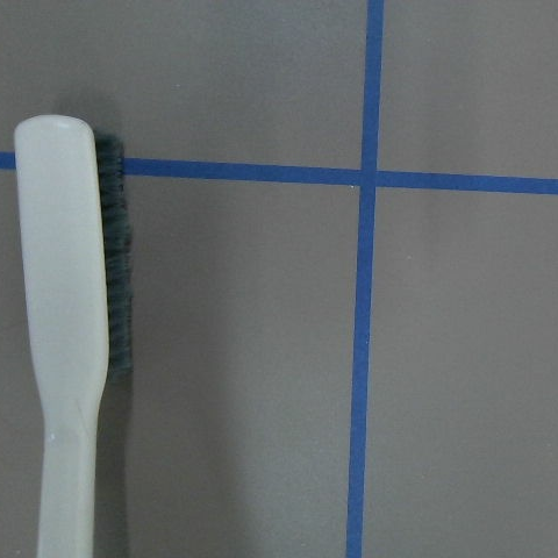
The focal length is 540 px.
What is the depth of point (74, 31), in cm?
31.3
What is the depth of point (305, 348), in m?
0.34
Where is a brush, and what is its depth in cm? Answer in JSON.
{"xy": [69, 167], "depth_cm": 27.4}
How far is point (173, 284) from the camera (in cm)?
32.6
